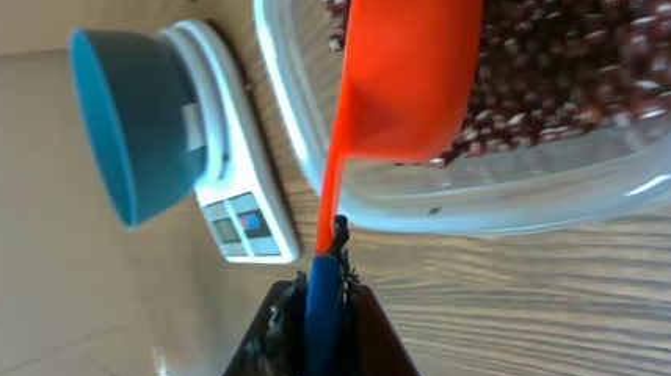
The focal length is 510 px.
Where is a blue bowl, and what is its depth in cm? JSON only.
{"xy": [130, 77], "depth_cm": 35.5}
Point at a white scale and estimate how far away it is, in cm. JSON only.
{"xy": [239, 195], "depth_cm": 41.9}
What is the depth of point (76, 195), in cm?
108.6
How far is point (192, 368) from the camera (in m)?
0.854
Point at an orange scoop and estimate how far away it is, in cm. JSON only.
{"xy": [413, 38], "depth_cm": 11.7}
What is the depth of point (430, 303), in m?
0.277
